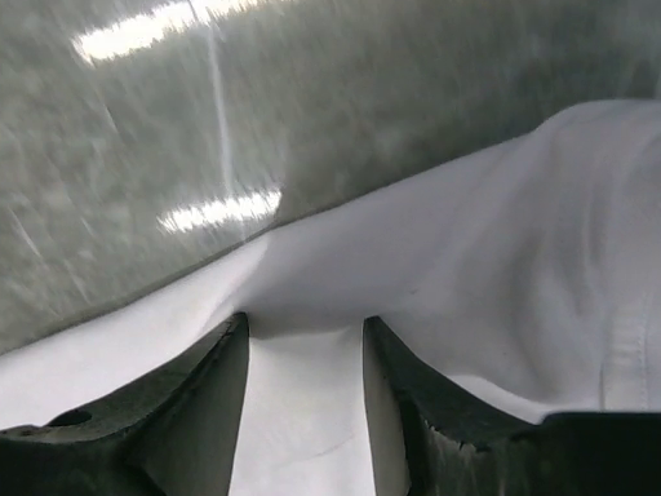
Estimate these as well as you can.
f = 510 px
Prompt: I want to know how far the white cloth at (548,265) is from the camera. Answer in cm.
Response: 12.7 cm

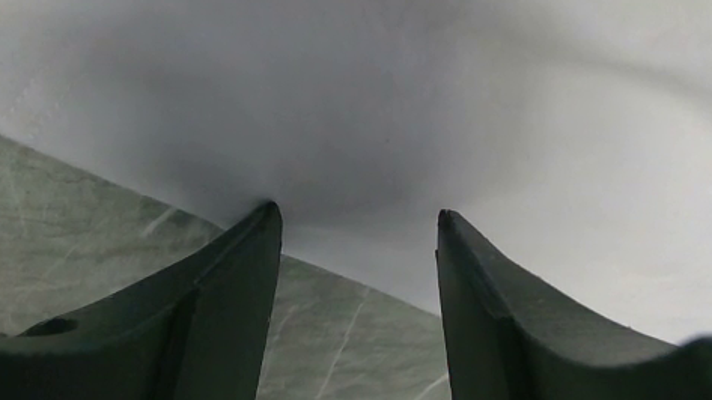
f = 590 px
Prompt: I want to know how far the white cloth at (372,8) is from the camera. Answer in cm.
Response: 12.5 cm

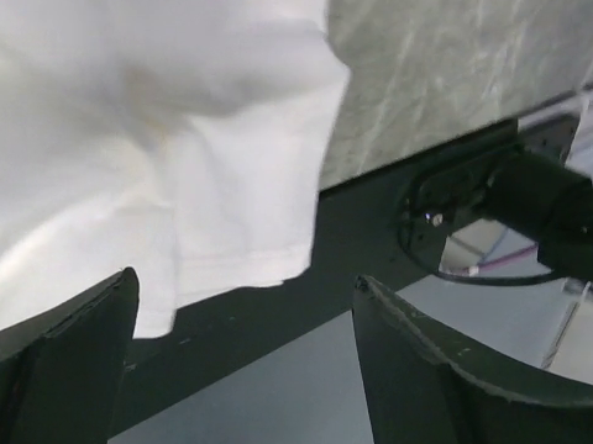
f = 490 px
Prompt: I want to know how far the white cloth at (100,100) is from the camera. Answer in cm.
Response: 20.9 cm

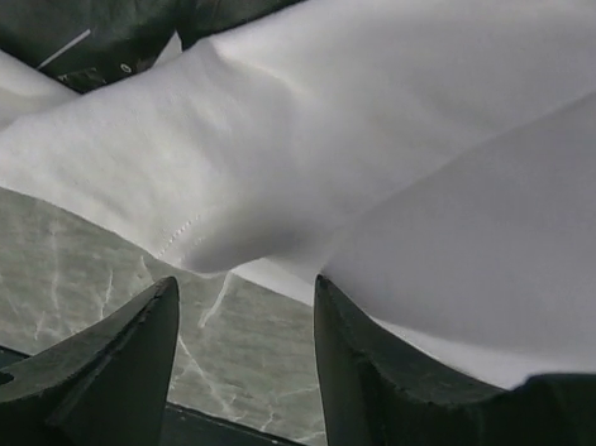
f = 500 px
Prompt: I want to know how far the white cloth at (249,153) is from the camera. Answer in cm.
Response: 13.2 cm

